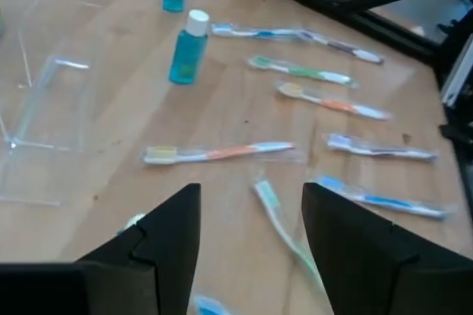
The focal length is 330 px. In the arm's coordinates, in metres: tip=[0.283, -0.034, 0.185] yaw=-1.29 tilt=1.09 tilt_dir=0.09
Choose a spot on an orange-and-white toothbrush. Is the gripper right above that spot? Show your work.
Orange-and-white toothbrush: at (217, 152)
Where the gripper would land: below the image
Gap right in the image ≈ 0.051 m
Gap up in the image ≈ 0.161 m
Image right, in the arm's axes = (cos(yaw), sin(yaw)) = (cos(-1.29), sin(-1.29)) = (0.277, -0.961)
Image up, in the arm's axes = (-sin(yaw), cos(yaw)) = (0.961, 0.277)
Move = gap right × image right + gap up × image up = 0.051 × (0.277, -0.961) + 0.161 × (0.961, 0.277) = (0.169, -0.004) m
Goal = tip + move = (0.283, -0.034) + (0.169, -0.004) = (0.452, -0.038) m
Length of the move = √(0.169² + (-0.004)²) = 0.169 m
Lined up (within 0.02 m)? 0.169 ≥ 0.02, so no
